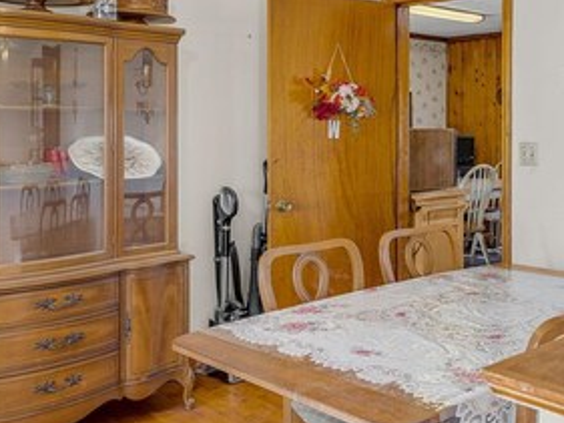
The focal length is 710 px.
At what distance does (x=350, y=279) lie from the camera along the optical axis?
12.8 feet

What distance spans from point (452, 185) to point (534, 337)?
5.44 meters

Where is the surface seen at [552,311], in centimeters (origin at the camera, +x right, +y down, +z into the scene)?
(86, 32, 220)

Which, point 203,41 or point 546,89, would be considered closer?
point 546,89

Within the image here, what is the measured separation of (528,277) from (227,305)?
5.75 feet

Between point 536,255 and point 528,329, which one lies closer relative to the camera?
point 528,329

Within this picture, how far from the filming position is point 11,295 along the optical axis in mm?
3053

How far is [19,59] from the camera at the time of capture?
3.10 meters

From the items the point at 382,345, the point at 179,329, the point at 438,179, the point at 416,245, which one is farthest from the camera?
the point at 438,179

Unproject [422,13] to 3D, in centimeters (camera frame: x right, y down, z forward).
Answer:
(118, -168, 577)

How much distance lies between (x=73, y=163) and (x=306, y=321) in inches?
62.2

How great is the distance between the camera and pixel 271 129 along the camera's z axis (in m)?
3.73

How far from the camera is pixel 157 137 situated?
3497 mm

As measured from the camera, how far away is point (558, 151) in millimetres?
3190

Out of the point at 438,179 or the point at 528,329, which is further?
the point at 438,179

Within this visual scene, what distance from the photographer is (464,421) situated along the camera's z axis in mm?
1581

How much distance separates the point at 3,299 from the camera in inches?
120

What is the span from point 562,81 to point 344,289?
63.4 inches

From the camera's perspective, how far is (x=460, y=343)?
1921mm

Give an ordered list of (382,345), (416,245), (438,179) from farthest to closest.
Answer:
(438,179) > (416,245) > (382,345)

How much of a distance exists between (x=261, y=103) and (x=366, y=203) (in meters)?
0.83

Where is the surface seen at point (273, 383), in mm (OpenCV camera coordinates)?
(-9, 400, 1743)

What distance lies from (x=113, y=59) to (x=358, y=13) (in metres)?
1.40
